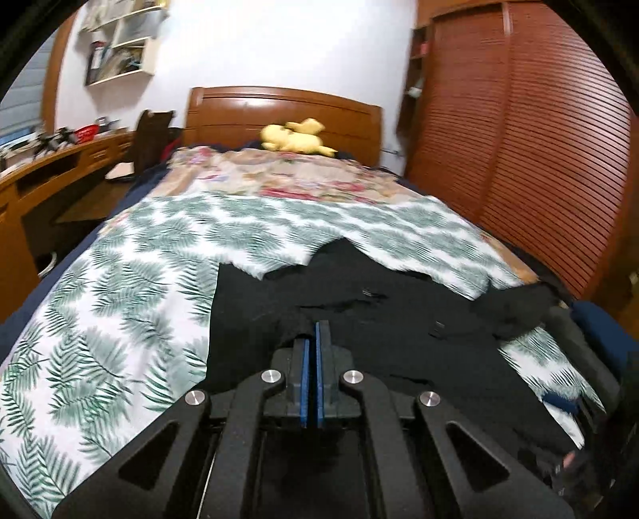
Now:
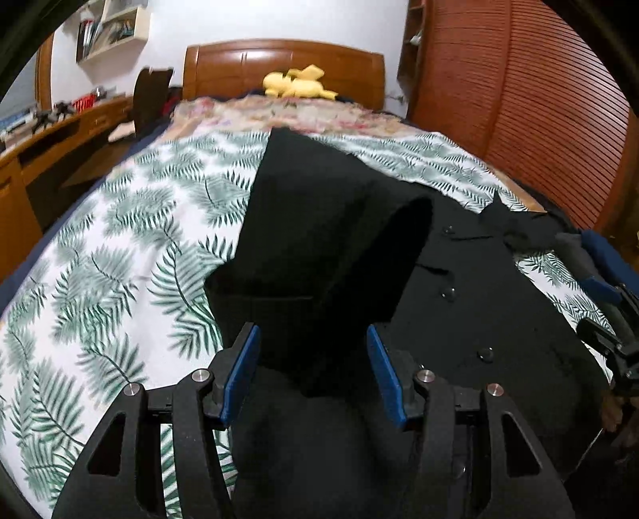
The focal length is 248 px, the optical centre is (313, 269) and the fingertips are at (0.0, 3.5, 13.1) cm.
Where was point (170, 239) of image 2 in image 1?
[160, 337]
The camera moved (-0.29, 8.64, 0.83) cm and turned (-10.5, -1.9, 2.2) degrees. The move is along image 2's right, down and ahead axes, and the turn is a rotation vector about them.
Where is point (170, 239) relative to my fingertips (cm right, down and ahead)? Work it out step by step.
Same point in image 1: (160, 337)
Lens distortion: too large to triangulate
Estimated depth ≈ 29.2 cm
Right of the camera ≈ -19.3 cm
Down from the camera ≈ -4.1 cm
Offset = (right, down, depth) - fingertips = (-19.3, -4.1, 29.2) - (0.0, 3.5, 13.1) = (-19.3, -7.6, 16.1) cm
Between the fingers? no
